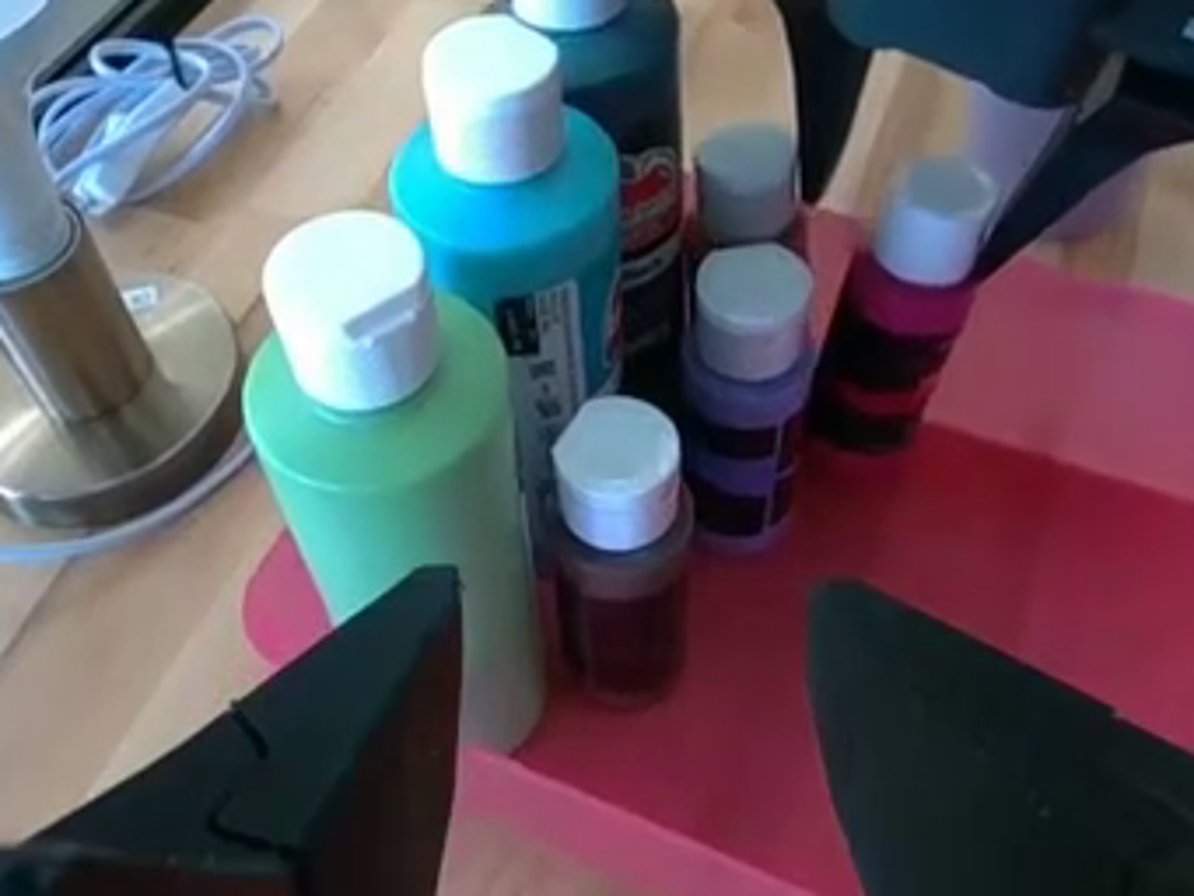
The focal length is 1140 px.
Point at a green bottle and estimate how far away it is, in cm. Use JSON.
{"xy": [376, 404], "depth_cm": 19.1}
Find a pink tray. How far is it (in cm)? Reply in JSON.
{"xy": [1178, 509], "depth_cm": 33.1}
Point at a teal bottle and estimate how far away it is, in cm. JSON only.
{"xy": [502, 176], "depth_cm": 22.5}
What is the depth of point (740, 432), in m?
0.284
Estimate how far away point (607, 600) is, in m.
0.264
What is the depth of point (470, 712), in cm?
26.7
